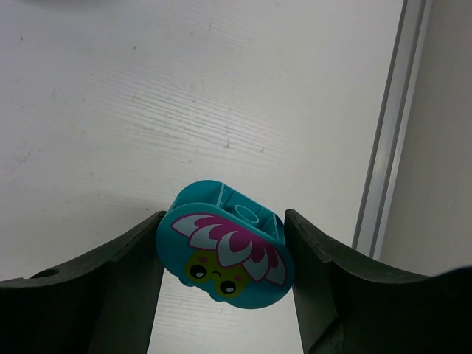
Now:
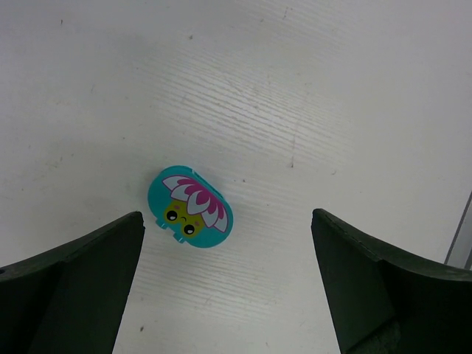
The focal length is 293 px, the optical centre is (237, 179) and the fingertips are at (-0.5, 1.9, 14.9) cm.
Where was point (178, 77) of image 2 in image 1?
[127, 80]
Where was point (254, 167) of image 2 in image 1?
[197, 149]
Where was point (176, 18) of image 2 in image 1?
[121, 32]
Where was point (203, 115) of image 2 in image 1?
[151, 110]
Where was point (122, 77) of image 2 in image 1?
[78, 82]
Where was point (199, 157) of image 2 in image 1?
[151, 145]
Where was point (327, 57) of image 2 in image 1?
[246, 59]
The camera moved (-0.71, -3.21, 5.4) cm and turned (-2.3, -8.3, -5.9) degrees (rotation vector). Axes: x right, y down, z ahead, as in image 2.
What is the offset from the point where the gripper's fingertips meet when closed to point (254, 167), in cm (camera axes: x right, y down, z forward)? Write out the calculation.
Same point in image 1: (197, 149)
Lens distortion: small
With the camera's turn undone = (197, 149) rotated by (2.3, 8.3, 5.9) degrees = (243, 136)
Shift in y = 136 − 167 = -31 px
Pixels from centre = 136 − 179 = -43 px
Depth = (focal length × move down − pixels from centre × move ahead) / shift = (293 × (-3.21) − (-43) × 5.4) / (-31) = (-940.53 − (-232.2)) / (-31) = -708.33 / (-31) = 22.8 cm
Right of the camera = (x − centre x) × depth / focal length = (254 − 237) × 22.8 / 293 = 1.3 cm
Down from the camera = (y − centre y) × depth / focal length = (167 − 179) × 22.8 / 293 = -0.9 cm
Offset = (right, down, depth) − fingertips = (1.3, -0.9, 22.8) − (-0.5, 1.9, 14.9) = (1.8, -2.8, 7.9) cm
Is that point where the fingertips would close? no
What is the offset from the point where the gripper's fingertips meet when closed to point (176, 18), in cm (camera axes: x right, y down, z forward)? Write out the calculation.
Same point in image 1: (121, 32)
Lens distortion: small
With the camera's turn undone = (121, 32) rotated by (2.3, 8.3, 5.9) degrees = (181, 15)
Shift in x = 181 − 176 = 5 px, too small to triangulate
Estimated depth ≈ 20.8 cm
Right of the camera ≈ -4.4 cm
Down from the camera ≈ -11.6 cm
Offset = (right, down, depth) − fingertips = (-4.4, -11.6, 20.8) − (-0.5, 1.9, 14.9) = (-3.9, -13.5, 5.9) cm
Is that point where the fingertips would close? no
